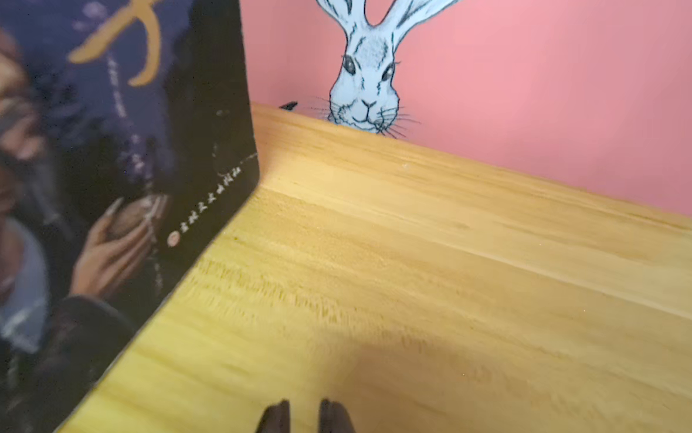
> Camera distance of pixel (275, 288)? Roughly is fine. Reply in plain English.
14 cm, roughly.
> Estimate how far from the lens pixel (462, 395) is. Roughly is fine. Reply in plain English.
I'd estimate 13 cm.
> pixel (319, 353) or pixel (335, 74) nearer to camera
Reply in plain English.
That would be pixel (319, 353).
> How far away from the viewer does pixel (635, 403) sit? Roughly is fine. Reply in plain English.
Looks like 14 cm.
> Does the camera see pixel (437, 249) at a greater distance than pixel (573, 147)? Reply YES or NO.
NO
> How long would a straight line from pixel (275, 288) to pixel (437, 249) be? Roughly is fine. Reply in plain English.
About 7 cm, straight-line.
